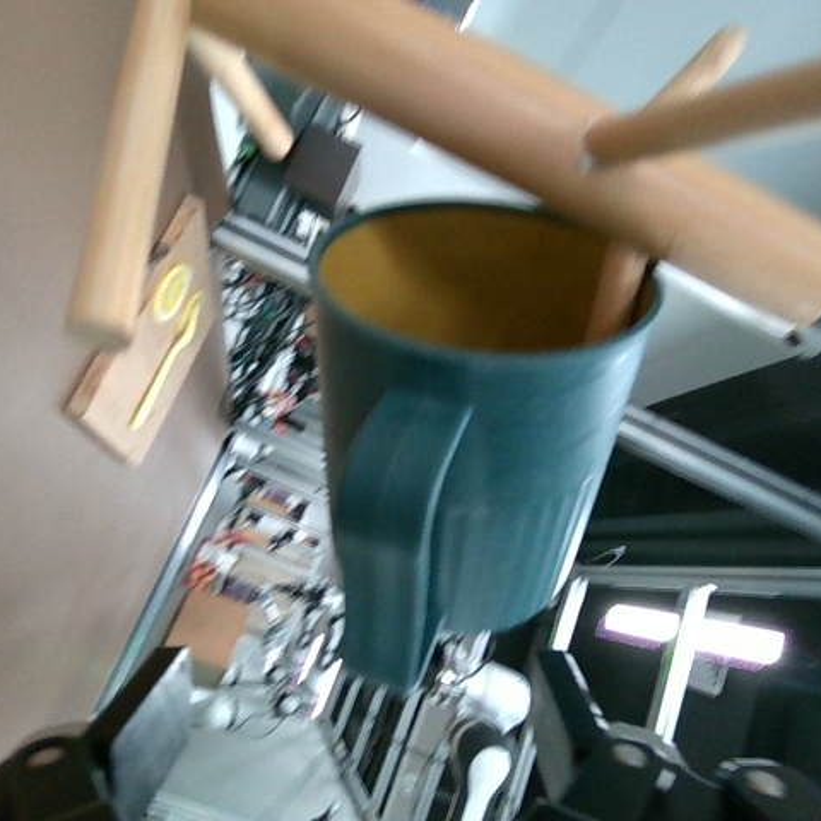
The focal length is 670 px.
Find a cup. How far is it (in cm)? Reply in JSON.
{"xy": [474, 397], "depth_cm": 13.4}
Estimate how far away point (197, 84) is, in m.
0.545
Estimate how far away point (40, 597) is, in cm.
76.3
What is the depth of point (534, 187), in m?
0.143
